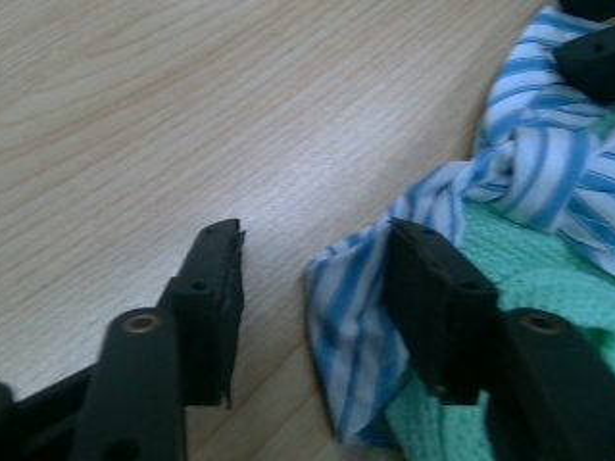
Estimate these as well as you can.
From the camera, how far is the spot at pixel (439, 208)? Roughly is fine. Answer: 10 cm
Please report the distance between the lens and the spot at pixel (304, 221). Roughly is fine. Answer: 12 cm
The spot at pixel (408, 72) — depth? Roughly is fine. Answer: 13 cm
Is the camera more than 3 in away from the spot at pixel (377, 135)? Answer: yes
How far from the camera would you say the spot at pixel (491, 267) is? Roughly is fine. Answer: 10 cm
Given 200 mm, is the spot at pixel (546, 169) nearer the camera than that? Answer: yes
